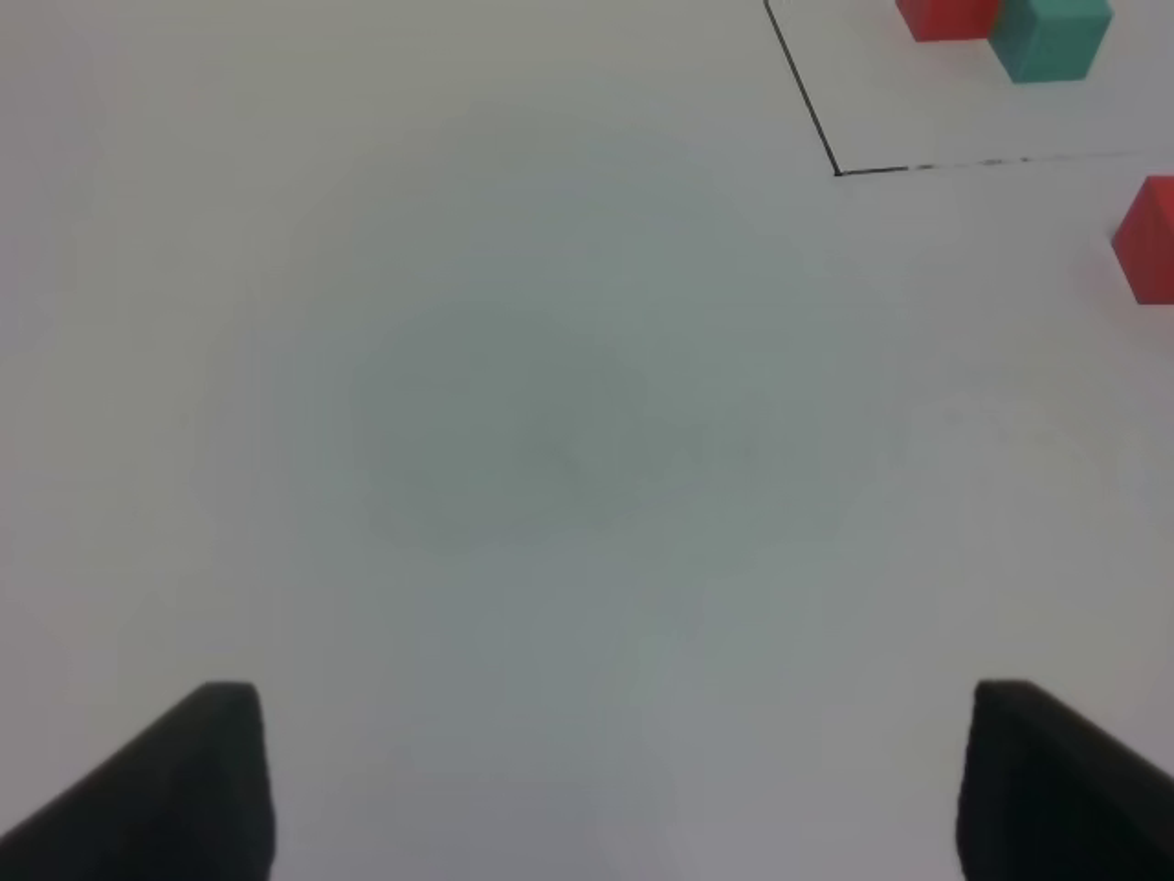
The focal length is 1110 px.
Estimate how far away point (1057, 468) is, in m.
0.421
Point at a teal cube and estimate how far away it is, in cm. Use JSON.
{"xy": [1046, 41], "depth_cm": 54.7}
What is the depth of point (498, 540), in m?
0.394
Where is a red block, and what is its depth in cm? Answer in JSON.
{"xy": [1143, 243], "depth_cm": 47.2}
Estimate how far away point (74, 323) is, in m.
0.449
